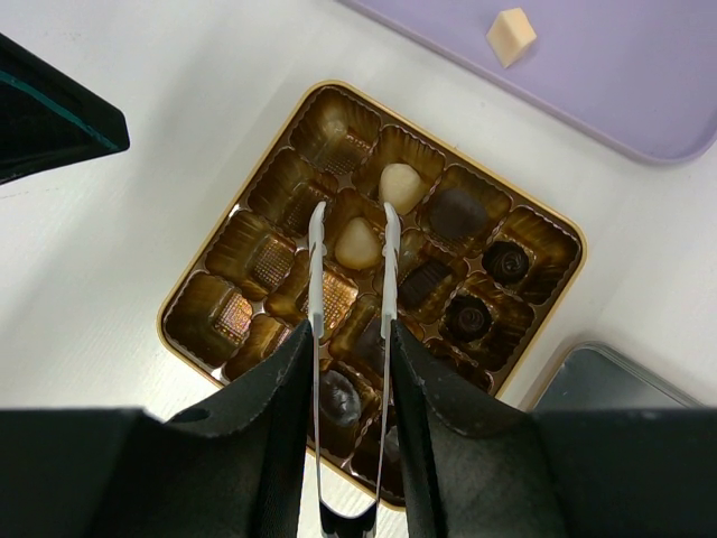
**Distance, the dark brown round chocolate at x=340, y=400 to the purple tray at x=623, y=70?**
11.2 inches

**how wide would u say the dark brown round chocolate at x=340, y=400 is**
0.9 inches

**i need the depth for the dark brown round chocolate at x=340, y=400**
9.8 inches

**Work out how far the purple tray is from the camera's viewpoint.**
11.4 inches

